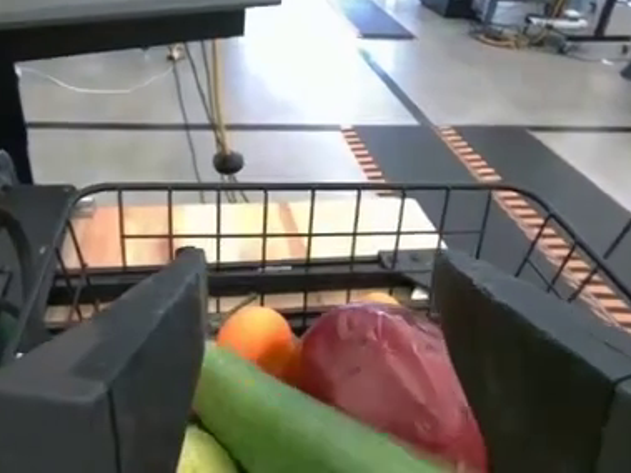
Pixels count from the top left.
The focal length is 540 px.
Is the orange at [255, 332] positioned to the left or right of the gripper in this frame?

Left

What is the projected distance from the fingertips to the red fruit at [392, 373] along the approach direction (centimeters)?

8.2cm

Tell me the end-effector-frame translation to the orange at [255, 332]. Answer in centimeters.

Left by 2.2cm, then down by 11.0cm, then forward by 12.7cm

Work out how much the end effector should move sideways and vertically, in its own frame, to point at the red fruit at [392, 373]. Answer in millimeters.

Right by 36mm, then down by 97mm

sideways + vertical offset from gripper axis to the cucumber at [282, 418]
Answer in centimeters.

Left by 0.9cm, then down by 10.4cm

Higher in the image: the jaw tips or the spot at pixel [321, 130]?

The spot at pixel [321, 130]

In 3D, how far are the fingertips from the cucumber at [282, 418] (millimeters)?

123mm

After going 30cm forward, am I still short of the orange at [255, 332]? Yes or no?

No

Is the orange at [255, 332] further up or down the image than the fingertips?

Down

